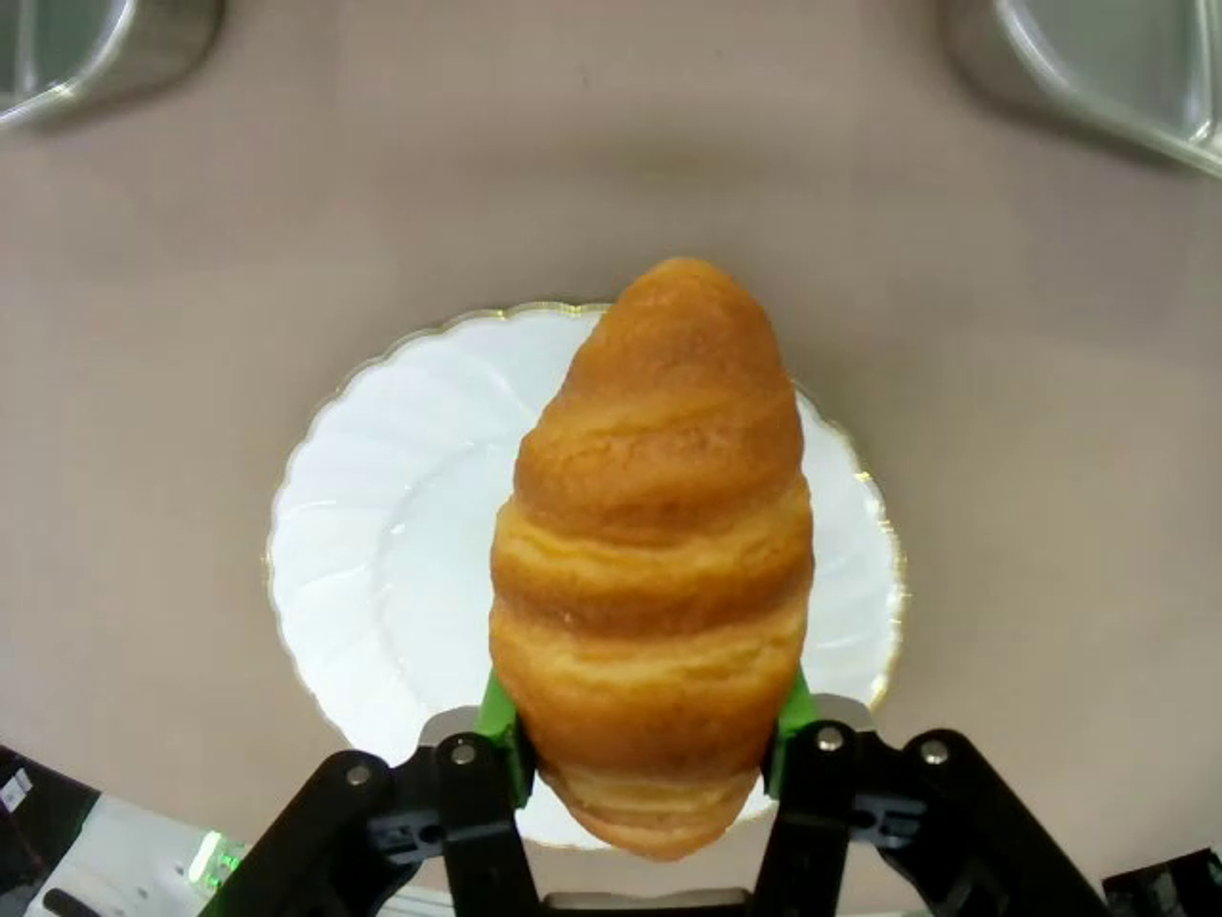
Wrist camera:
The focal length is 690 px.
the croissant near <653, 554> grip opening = 5.7cm.
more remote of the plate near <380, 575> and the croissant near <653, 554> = The plate.
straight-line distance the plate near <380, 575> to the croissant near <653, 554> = 14.7cm.
